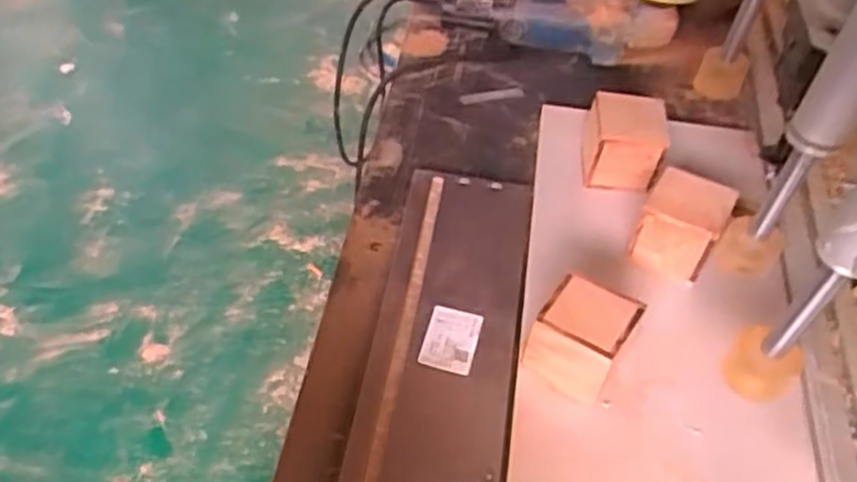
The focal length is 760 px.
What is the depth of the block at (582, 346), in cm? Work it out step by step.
Opposite edges: (605, 288), (551, 389)
True size: about 8.5 cm
Size in pixels = sqrt((605 - 551)^2 + (389 - 288)^2) = 115 px
Distance from the camera = focal length * true size / size in pixels = 760 * 8.5 / 115 = 56.2 cm
